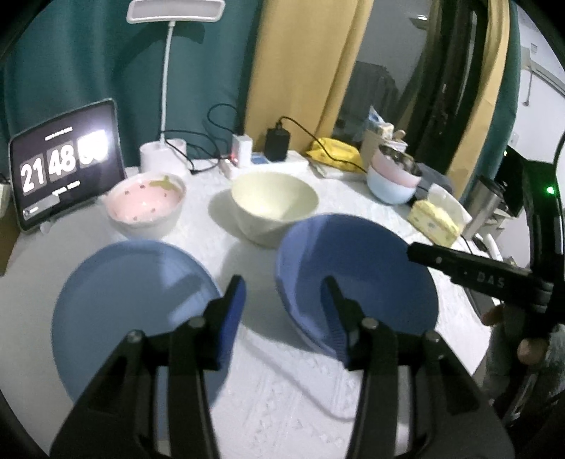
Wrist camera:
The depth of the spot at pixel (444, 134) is 81.6 cm.
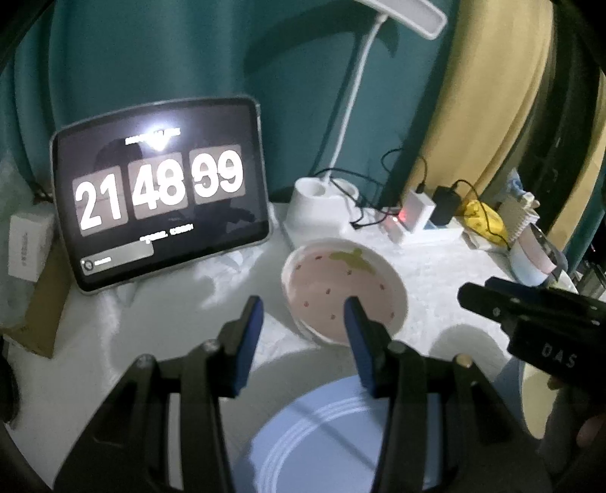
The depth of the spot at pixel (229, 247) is 25.9 cm.
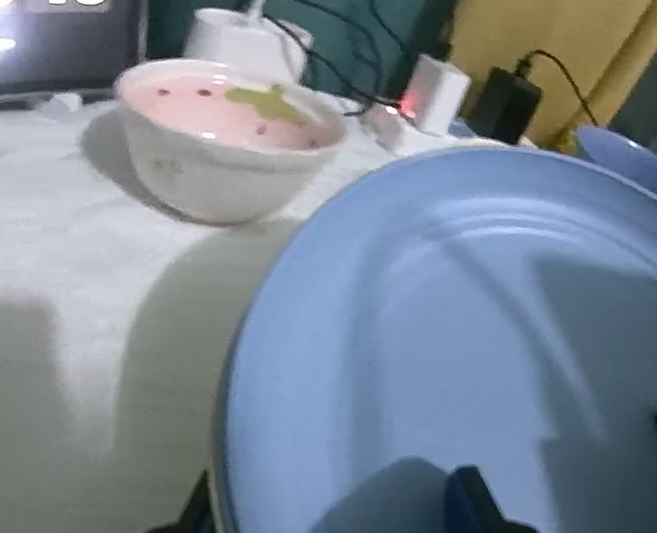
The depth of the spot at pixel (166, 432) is 15.9 cm.
